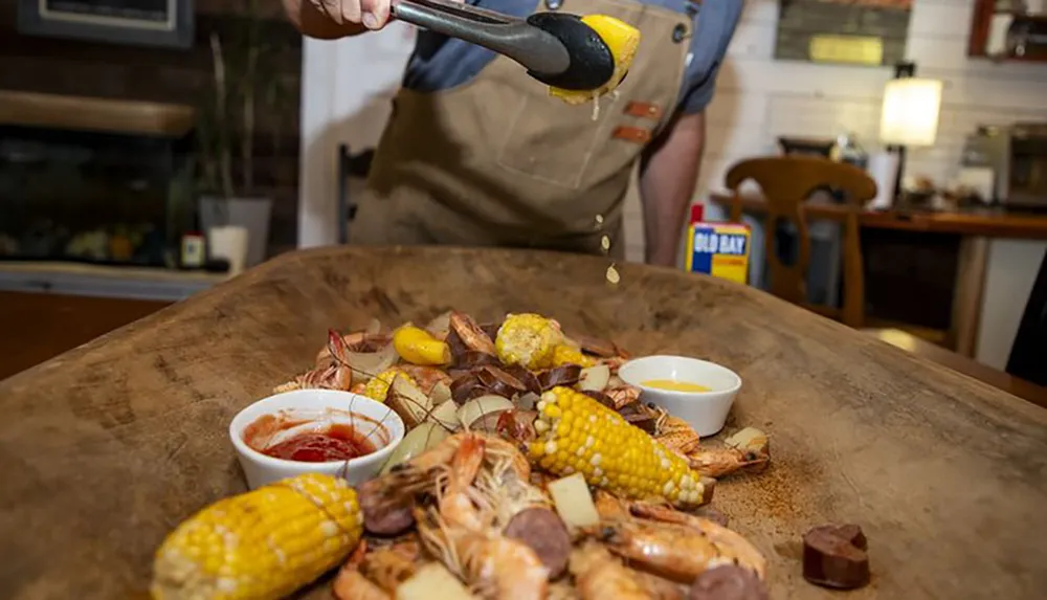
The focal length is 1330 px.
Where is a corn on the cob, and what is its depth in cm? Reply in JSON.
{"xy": [609, 451], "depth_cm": 65.9}
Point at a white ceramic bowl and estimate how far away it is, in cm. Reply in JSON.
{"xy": [321, 417], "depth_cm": 70.7}
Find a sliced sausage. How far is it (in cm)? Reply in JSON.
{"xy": [542, 537], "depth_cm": 58.9}
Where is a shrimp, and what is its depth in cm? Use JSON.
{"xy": [688, 523], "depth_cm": 62.9}
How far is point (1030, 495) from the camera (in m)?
0.629
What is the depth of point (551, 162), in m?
1.027
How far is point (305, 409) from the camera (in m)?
0.708
